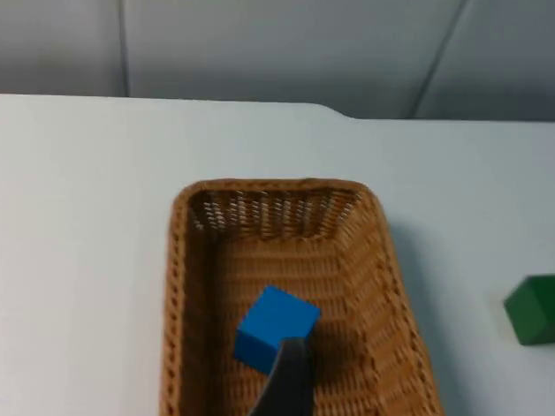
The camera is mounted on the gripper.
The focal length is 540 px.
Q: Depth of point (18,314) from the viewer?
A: 48.2 centimetres
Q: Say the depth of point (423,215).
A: 61.2 centimetres
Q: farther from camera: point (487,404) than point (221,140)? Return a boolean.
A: false
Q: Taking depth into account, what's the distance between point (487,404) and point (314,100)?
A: 46.5 centimetres
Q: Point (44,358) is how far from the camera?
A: 45.8 centimetres
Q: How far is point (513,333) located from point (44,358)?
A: 42.7 centimetres
